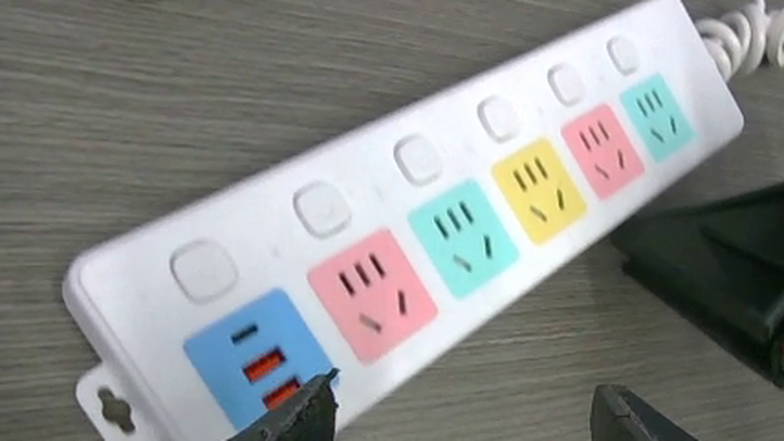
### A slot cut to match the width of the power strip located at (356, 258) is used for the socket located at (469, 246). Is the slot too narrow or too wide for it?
Too wide.

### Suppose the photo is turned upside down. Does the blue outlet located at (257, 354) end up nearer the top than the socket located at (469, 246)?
Yes.

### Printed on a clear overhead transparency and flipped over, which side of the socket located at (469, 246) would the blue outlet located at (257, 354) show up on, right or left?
Right.

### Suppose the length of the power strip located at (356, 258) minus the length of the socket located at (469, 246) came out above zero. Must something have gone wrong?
No.

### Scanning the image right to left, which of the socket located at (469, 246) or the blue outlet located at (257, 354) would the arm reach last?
The blue outlet.

